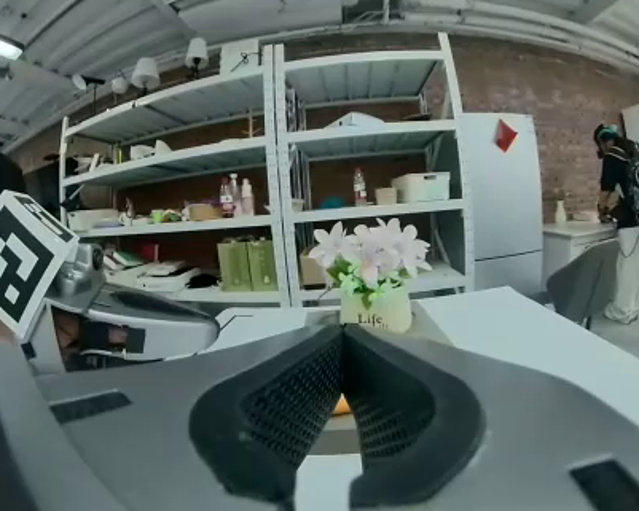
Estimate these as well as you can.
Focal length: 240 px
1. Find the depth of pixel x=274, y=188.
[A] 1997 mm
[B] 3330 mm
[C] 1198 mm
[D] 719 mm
C
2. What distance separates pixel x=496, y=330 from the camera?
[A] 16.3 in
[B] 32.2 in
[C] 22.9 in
A
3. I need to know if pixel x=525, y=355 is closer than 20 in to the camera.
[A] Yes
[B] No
A
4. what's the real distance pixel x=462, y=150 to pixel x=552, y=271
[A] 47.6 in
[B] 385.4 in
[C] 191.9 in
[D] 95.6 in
A
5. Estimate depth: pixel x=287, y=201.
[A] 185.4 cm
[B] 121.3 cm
B
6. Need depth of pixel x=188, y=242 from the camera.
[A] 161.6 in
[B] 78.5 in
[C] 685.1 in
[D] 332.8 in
B
